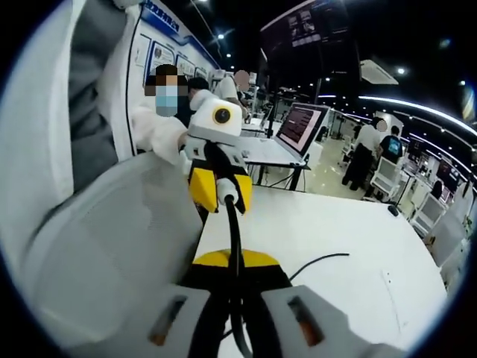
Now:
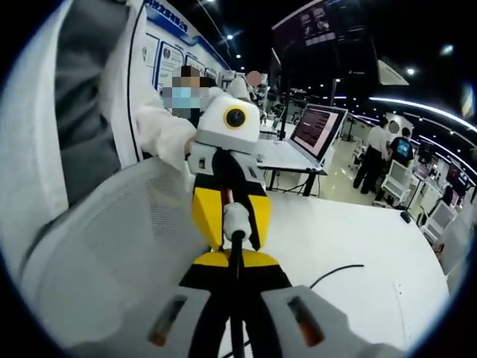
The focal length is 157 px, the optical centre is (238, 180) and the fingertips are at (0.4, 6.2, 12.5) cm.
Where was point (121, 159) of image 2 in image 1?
[119, 154]
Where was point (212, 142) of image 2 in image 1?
[203, 136]
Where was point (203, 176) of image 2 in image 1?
[198, 161]
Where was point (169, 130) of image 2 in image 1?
[162, 128]
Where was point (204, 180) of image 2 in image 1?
[199, 164]
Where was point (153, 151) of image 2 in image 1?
[148, 147]
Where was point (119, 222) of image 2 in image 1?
[118, 210]
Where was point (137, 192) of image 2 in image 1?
[133, 183]
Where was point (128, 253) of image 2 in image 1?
[126, 241]
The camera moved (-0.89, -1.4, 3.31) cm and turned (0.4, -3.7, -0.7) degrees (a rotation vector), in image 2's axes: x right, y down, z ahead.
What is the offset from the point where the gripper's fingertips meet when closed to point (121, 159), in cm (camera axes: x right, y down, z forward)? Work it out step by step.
Same point in image 1: (119, 154)
Lens distortion: too large to triangulate
Depth by eye: about 21.9 cm
Right of the camera: about -20.4 cm
Down from the camera: about -3.7 cm
From the fingertips = (right, down, depth) - fingertips = (-20.4, -3.7, 21.9) - (0.4, 6.2, 12.5) = (-20.8, -9.9, 9.4) cm
Would the fingertips close on that exact spot? no
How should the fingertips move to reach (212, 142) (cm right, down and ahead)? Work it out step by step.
Same point in image 1: (203, 136)
Lens distortion: small
Without the rotation = (203, 136) rotated by (-0.4, 3.7, 0.7) degrees = (214, 137)
Parallax in y = 137 - 142 = -5 px, too small to triangulate
Depth by eye: about 19.3 cm
Right of the camera = (x - centre x) * depth / focal length = (212 - 238) * 19.3 / 157 = -3.2 cm
Down from the camera = (y - centre y) * depth / focal length = (142 - 180) * 19.3 / 157 = -4.7 cm
From the fingertips = (right, down, depth) - fingertips = (-3.2, -4.7, 19.3) - (0.4, 6.2, 12.5) = (-3.6, -10.9, 6.8) cm
Would the fingertips close on that exact spot? no
